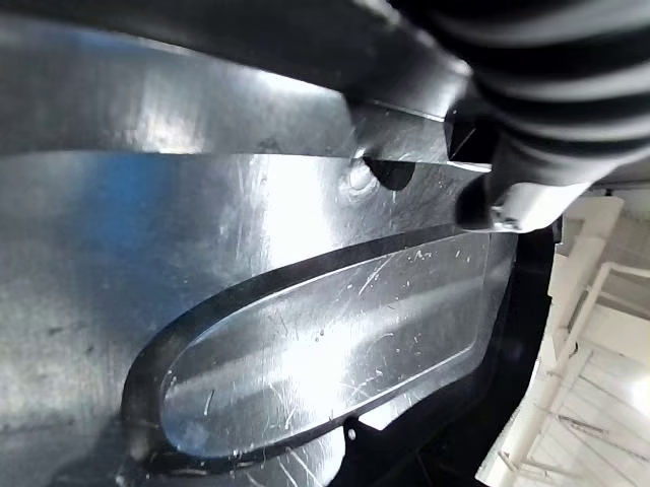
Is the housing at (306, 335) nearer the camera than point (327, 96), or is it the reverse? point (327, 96)
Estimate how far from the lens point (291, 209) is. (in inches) 3.4
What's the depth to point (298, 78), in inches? 2.5
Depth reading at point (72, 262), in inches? 2.4
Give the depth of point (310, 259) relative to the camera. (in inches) 3.9
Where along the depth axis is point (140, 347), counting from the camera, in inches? 3.1
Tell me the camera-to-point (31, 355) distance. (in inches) 2.5
